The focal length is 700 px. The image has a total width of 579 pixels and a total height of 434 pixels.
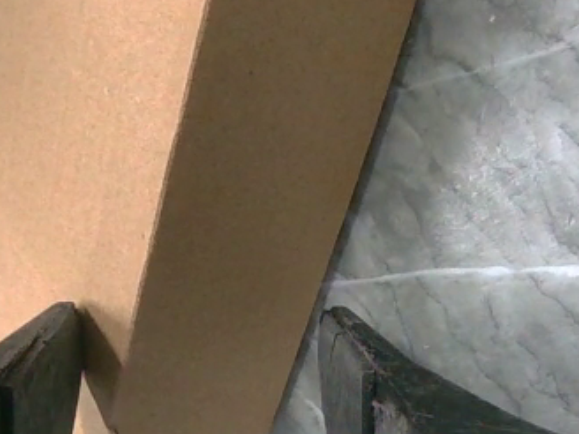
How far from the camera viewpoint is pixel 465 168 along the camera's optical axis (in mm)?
141

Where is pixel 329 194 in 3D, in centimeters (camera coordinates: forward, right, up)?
(14.9, 0.8, 0.5)

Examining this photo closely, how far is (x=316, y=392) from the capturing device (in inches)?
6.75

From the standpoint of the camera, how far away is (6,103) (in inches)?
6.06

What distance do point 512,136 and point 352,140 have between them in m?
0.03

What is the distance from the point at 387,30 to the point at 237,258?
5.3cm

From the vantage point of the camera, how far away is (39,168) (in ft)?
0.48

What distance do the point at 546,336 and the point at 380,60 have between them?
0.06 metres

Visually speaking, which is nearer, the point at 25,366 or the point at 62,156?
the point at 25,366

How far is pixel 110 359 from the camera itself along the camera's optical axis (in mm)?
134

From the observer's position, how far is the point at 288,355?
0.17m

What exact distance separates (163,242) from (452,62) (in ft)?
0.22

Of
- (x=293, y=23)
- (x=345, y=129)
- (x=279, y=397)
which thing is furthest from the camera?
(x=279, y=397)

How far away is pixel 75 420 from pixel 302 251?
6.2 centimetres

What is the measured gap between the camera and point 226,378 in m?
0.15

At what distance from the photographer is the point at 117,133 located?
0.13 metres

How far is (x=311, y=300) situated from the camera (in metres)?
0.16

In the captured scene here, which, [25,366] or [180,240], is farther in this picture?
[180,240]

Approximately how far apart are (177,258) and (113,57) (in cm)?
3.8

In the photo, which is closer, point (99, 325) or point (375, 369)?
point (375, 369)

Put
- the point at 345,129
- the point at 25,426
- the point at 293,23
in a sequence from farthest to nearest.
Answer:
the point at 345,129 > the point at 293,23 > the point at 25,426

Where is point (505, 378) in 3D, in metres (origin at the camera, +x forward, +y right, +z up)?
(0.140, 0.042, -0.032)

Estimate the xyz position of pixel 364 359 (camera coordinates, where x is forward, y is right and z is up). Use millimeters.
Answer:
(113, 12, -23)
